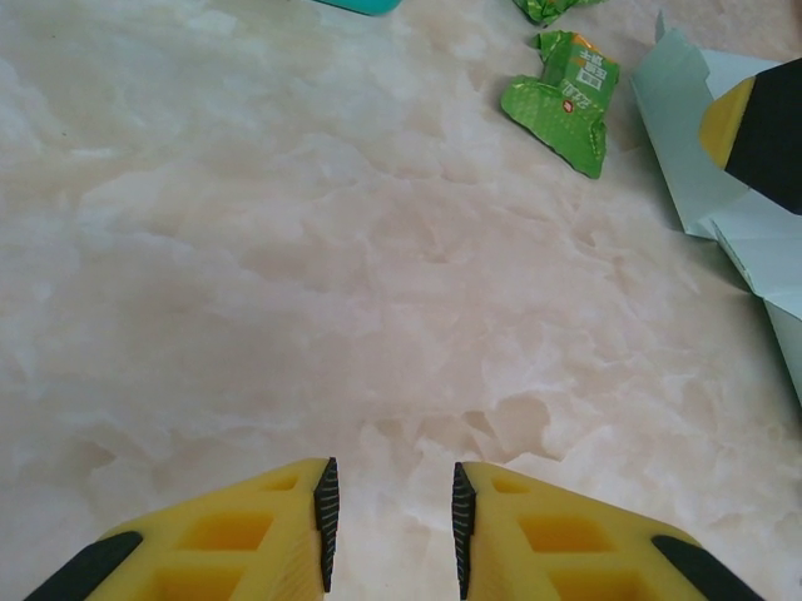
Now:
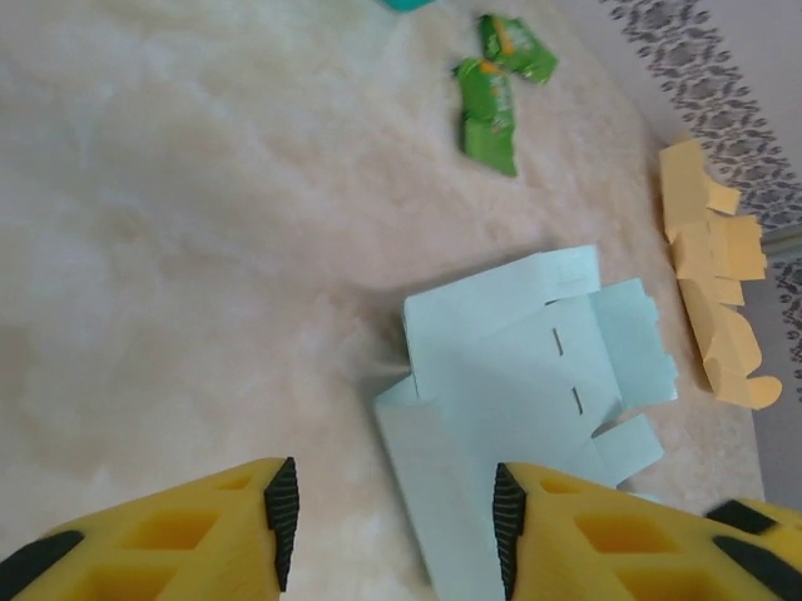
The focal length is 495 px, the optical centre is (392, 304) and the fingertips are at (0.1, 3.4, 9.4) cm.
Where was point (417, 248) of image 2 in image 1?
[485, 306]
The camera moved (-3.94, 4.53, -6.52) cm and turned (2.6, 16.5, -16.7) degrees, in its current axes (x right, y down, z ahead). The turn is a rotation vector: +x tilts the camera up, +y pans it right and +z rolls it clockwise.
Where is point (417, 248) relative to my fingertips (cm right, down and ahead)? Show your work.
Same point in image 1: (485, 306)
Lens distortion: small
Corrected for the turn = (485, 306) rotated by (-2.6, -16.5, 16.7) degrees = (335, 334)
Disparity in y = 334 - 248 = 86 px
Pixels from centre = 334 - 304 = 30 px
Depth = (focal length * move down - pixels from centre * move ahead) / disparity = (495 * 4.53 - 30 * (-6.52)) / 86 = (2242.35 - (-195.6)) / 86 = 2437.95 / 86 = 28.3 cm
Right of the camera = (x - centre x) * depth / focal length = (417 - 392) * 28.3 / 495 = 1.4 cm
Down from the camera = (y - centre y) * depth / focal length = (248 - 304) * 28.3 / 495 = -3.2 cm
From the fingertips = (right, down, depth) - fingertips = (1.4, -3.2, 28.3) - (0.1, 3.4, 9.4) = (1.3, -6.6, 18.9) cm
If I closed now, would that point be between the fingertips? no
